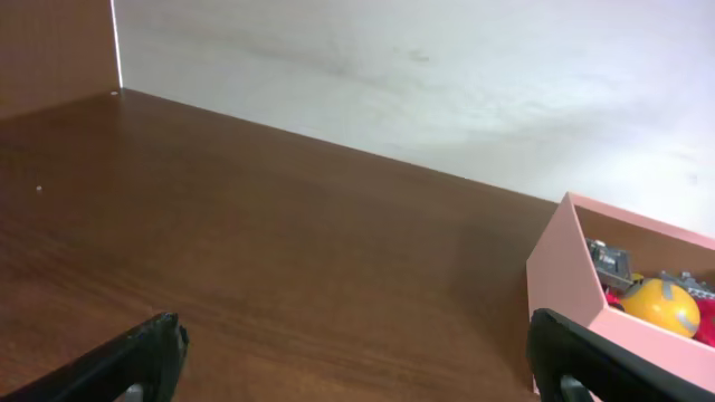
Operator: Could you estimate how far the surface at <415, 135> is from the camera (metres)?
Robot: about 0.60 m
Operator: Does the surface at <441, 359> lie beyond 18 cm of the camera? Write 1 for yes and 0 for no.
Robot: 1
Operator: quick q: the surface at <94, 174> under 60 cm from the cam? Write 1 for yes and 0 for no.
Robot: 1
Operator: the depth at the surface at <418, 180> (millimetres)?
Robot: about 574 mm
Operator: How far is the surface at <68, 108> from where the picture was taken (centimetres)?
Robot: about 55 cm
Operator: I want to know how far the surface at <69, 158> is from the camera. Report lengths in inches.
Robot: about 17 in
